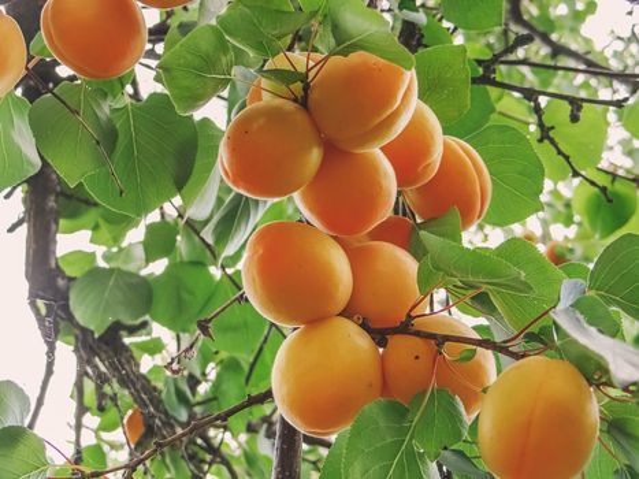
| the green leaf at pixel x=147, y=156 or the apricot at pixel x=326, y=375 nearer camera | the apricot |
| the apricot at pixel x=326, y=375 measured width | 4.6 cm |
